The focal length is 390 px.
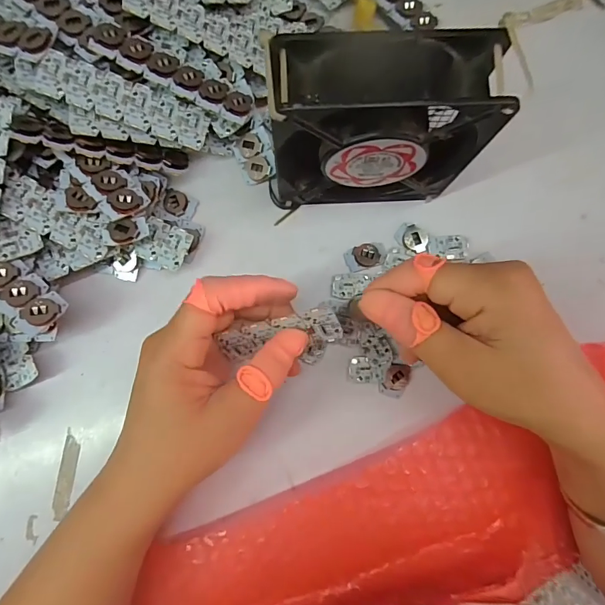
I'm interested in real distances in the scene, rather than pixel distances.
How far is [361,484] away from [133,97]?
0.287m

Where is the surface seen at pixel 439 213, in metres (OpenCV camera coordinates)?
(0.103, -0.067, 0.293)

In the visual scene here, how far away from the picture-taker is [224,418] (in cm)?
19.7

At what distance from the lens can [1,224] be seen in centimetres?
25.0

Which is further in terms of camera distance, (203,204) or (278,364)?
(203,204)

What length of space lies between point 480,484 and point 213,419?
0.546 ft

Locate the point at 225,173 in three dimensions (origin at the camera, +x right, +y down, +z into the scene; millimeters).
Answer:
(-58, -98, 299)

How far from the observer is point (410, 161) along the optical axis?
0.235 meters

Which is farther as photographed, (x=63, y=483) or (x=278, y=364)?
(x=63, y=483)

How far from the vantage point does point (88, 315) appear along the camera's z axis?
0.285m

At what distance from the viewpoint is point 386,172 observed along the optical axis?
0.247 m

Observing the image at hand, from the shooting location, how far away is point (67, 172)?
0.859 ft

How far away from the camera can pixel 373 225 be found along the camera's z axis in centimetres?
29.6

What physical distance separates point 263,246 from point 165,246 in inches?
2.76

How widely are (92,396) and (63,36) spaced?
244mm

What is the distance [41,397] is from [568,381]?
0.324 metres

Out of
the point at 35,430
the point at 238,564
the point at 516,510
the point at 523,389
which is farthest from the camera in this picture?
the point at 35,430

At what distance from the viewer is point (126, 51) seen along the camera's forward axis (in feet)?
0.836

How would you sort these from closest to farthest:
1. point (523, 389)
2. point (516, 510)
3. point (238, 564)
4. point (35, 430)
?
point (523, 389), point (238, 564), point (516, 510), point (35, 430)

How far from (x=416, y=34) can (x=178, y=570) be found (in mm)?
315

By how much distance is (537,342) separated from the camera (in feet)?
0.591

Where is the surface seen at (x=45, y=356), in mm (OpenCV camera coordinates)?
(-184, 39, 279)
